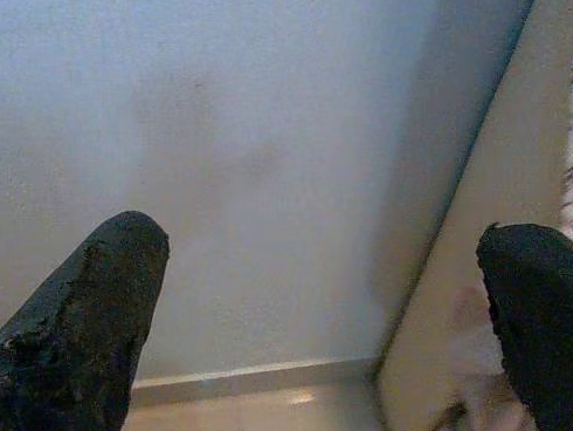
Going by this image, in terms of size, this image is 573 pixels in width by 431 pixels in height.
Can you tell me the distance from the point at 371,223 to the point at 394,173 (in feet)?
0.248

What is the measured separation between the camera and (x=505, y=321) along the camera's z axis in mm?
92

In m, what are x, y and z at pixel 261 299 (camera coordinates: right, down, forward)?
(-0.032, 0.105, 0.603)

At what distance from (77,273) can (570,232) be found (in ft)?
0.782

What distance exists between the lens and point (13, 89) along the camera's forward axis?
33.4 centimetres

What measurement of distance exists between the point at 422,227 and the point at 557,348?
0.463 m

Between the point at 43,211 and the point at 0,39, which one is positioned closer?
the point at 0,39

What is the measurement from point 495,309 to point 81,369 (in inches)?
3.06

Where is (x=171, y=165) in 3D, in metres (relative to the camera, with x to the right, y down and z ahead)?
(-0.100, -0.043, 0.407)

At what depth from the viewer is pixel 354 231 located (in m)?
0.517

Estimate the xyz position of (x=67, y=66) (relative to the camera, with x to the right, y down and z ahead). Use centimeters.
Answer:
(-15.3, -10.4, 32.5)

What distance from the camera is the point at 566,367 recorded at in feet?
0.239

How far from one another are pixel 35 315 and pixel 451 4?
13.15 inches

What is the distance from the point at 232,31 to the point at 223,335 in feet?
1.519

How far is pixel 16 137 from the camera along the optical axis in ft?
1.201

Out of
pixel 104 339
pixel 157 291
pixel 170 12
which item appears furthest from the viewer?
pixel 170 12

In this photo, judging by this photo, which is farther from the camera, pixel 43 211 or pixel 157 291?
pixel 43 211

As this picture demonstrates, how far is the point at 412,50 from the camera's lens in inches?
13.61

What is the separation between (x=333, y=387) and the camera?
87.0cm

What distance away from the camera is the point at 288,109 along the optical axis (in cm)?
37.7

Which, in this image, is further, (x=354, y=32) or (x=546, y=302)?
(x=354, y=32)

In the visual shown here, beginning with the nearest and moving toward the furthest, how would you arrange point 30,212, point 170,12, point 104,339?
point 104,339, point 170,12, point 30,212

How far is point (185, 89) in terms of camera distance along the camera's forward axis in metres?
0.350
